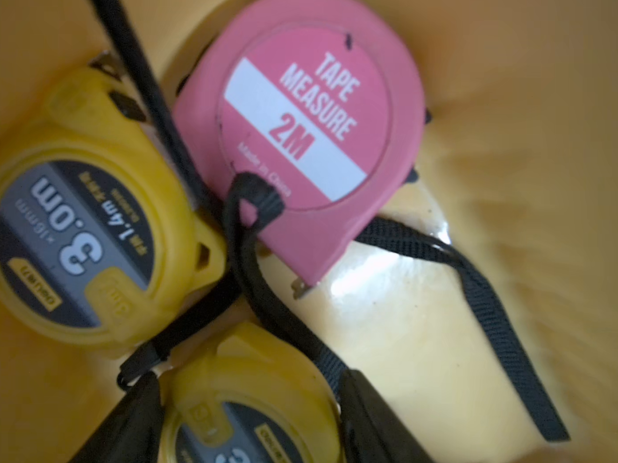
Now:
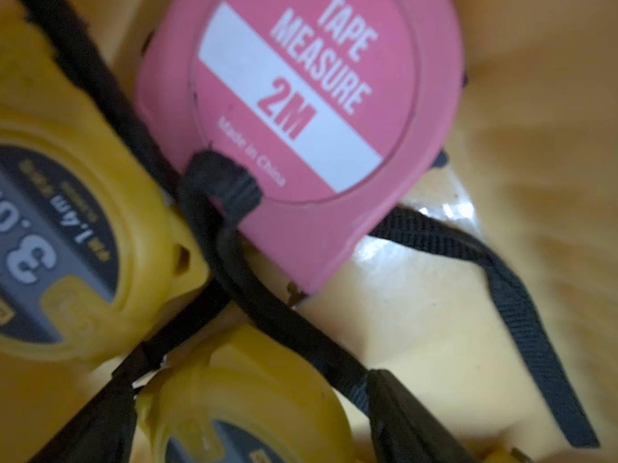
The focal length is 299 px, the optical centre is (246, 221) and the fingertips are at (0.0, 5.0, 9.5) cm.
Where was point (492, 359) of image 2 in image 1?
[470, 357]
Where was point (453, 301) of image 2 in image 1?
[433, 303]
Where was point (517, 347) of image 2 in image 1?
[491, 345]
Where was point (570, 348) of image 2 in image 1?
[535, 344]
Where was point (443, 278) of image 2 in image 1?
[423, 282]
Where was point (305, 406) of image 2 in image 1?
[301, 385]
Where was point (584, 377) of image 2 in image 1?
[550, 372]
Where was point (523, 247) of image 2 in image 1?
[488, 254]
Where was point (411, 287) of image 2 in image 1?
[395, 290]
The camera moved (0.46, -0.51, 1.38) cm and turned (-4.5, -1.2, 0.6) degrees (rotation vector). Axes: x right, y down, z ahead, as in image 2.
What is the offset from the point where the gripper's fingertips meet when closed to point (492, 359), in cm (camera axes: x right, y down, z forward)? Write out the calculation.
In image 1: (470, 357)
Lens distortion: small
With the camera's turn undone = (470, 357) rotated by (4.5, 1.2, -0.6) degrees = (474, 329)
Parallax in y = 329 - 359 = -30 px
Pixels from centre = 329 - 221 = 108 px
Depth = (focal length · move down - pixels from centre · move ahead) / parallax = (299 · (-0.51) - 108 · 1.38) / (-30) = (-152.49 - 149.04) / (-30) = -301.53 / (-30) = 10.1 cm
Right of the camera ≈ 8.3 cm
Down from the camera ≈ 4.4 cm
Offset = (right, down, depth) - fingertips = (8.3, 4.4, 10.1) - (0.0, 5.0, 9.5) = (8.3, -0.6, 0.6) cm
If I closed now, would that point be between the fingertips? no
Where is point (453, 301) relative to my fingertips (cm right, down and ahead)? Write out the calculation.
In image 1: (433, 303)
Lens distortion: small
With the camera's turn undone = (433, 303) rotated by (4.5, 1.2, -0.6) degrees = (439, 277)
Parallax in y = 277 - 301 = -24 px
Pixels from centre = 277 - 221 = 56 px
Depth = (focal length · move down - pixels from centre · move ahead) / parallax = (299 · (-0.51) - 56 · 1.38) / (-24) = (-152.49 - 77.28) / (-24) = -229.77 / (-24) = 9.6 cm
Right of the camera ≈ 6.6 cm
Down from the camera ≈ 2.4 cm
Offset = (right, down, depth) - fingertips = (6.6, 2.4, 9.6) - (0.0, 5.0, 9.5) = (6.6, -2.6, 0.1) cm
If I closed now, would that point be between the fingertips? no
